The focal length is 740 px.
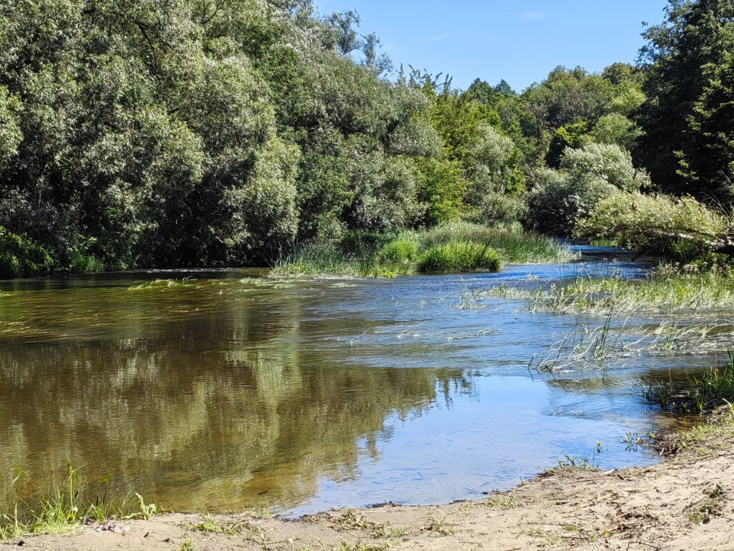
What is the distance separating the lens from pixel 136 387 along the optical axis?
27.6ft

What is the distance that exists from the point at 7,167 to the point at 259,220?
9597mm

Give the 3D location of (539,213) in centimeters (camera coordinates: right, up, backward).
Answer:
(1452, 517, -6178)

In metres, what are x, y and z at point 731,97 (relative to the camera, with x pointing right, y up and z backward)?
(15.43, 7.54, -31.07)

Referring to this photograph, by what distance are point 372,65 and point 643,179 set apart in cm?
1747

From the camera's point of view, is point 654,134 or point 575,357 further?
point 654,134

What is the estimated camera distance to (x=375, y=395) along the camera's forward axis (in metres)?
7.85

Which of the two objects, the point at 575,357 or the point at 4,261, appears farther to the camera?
the point at 4,261

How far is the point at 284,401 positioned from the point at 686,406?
3870 millimetres

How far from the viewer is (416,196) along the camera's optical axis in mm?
45461

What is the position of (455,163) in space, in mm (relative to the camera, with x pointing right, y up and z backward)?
(6511, 8168, -53796)

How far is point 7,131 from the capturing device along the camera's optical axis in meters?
19.5

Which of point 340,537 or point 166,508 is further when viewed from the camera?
point 166,508

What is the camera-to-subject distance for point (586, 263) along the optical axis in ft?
93.4

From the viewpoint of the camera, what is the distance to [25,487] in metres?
5.12

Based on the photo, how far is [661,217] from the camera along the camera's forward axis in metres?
21.5

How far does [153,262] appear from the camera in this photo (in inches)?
1316

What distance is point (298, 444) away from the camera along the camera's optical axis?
19.9 feet

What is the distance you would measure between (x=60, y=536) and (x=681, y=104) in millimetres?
42923

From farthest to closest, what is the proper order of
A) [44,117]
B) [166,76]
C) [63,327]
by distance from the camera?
1. [166,76]
2. [44,117]
3. [63,327]

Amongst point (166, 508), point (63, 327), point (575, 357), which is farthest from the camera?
point (63, 327)

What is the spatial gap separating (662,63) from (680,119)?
6040 mm

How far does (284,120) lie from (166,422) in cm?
2883
